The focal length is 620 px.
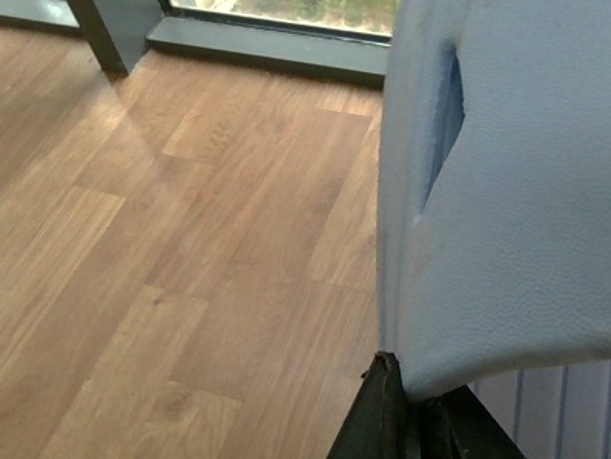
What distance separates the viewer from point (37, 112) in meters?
1.178

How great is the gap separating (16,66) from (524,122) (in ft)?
4.583

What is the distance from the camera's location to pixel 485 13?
0.303 feet

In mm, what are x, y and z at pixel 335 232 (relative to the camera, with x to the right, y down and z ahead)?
(44, 5, 871)

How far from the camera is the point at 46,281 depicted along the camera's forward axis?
3.015 feet

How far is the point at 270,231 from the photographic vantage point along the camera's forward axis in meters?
0.896

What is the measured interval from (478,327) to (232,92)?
1.088 meters

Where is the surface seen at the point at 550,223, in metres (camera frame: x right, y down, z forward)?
(0.030, -0.001, 0.073)

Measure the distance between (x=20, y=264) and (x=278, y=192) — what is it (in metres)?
0.401

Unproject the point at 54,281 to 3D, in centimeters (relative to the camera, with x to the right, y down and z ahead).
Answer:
(-36.3, 7.7, 91.6)

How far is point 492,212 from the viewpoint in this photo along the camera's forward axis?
77 millimetres

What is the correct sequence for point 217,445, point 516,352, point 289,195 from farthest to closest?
1. point 289,195
2. point 217,445
3. point 516,352

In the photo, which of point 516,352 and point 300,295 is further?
point 300,295

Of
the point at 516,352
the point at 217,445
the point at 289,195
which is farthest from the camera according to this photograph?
the point at 289,195

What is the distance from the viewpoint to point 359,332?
0.763 m

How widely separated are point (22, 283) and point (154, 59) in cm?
52.8

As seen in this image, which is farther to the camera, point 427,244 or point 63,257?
point 63,257

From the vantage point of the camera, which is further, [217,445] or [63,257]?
[63,257]

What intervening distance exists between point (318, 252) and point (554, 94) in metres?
0.777

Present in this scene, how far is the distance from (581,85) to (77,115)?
118.2 centimetres

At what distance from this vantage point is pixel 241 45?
116.3 centimetres

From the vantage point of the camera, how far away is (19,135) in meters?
1.143

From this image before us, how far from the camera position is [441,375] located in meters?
0.076
